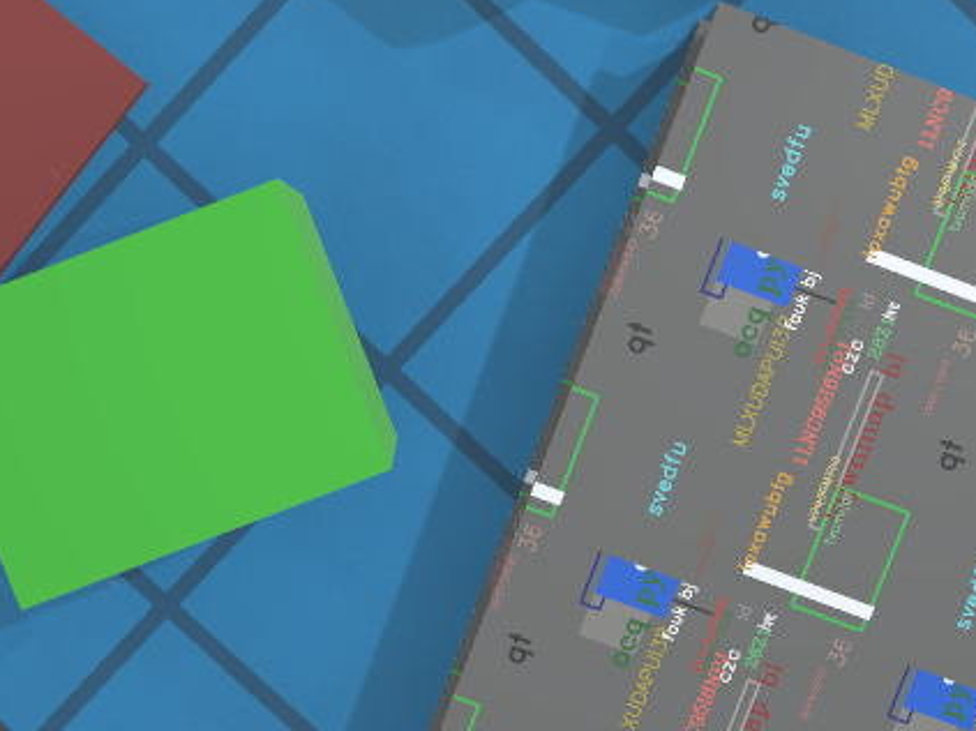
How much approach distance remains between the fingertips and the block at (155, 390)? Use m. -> Still 0.062 metres.
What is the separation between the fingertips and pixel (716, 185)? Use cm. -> That's about 10.0 centimetres.
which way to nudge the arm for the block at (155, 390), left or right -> Pretty sure it's left.
